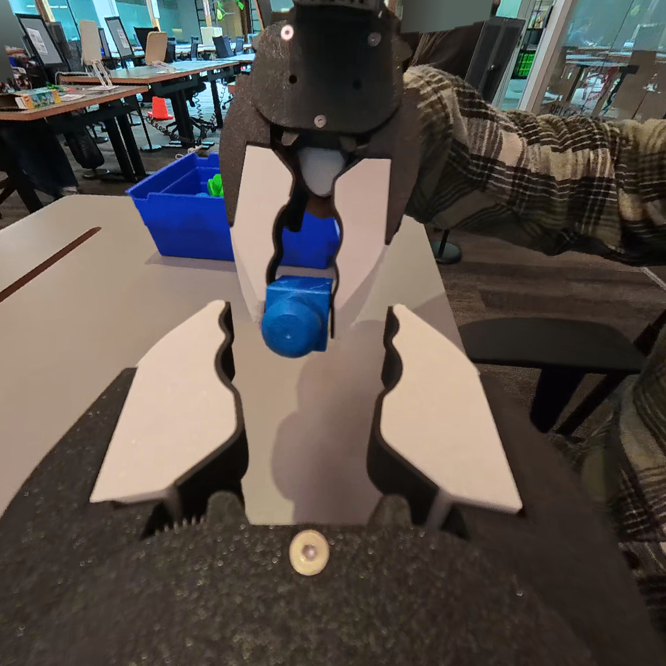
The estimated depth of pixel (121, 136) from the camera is 274 centimetres.
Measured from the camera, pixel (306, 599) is 5 centimetres away.
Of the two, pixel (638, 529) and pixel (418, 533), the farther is pixel (638, 529).
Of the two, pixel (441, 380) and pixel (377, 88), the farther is pixel (377, 88).
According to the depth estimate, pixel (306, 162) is 17 centimetres from the camera.
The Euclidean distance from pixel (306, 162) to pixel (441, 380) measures 14 centimetres.
